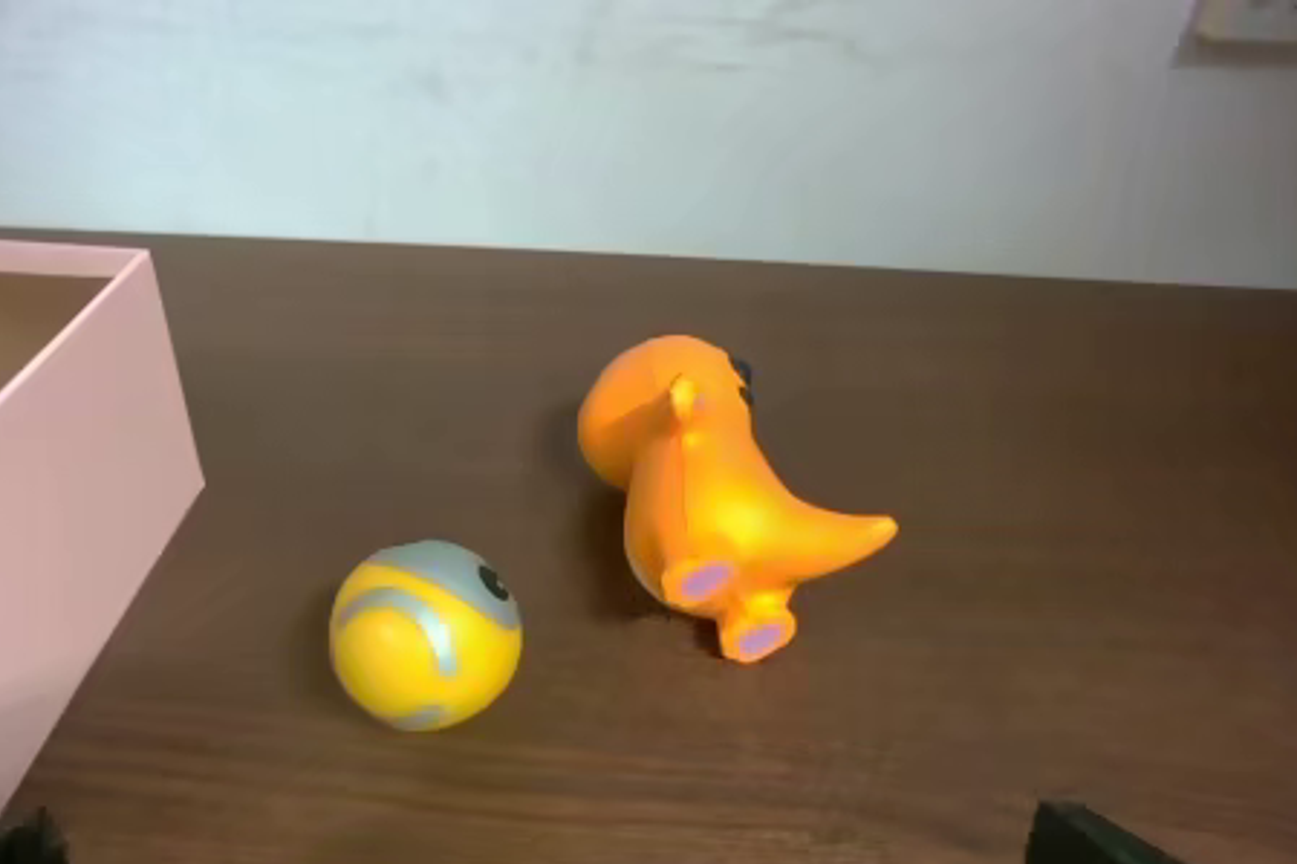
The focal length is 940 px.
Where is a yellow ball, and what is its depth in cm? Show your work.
Position in the image: (426, 637)
Opposite edges: (345, 687), (501, 583)
Apparent size = sqrt((501 - 345)**2 + (687 - 583)**2) = 187 px
Physical size ~ 5.7 cm
Distance from the camera = focal length * physical size / apparent size = 940 * 5.7 / 187 = 28.7 cm
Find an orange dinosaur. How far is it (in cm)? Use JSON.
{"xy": [726, 538], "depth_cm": 30.6}
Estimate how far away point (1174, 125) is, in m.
0.54
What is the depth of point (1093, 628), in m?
0.34
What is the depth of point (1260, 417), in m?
0.46
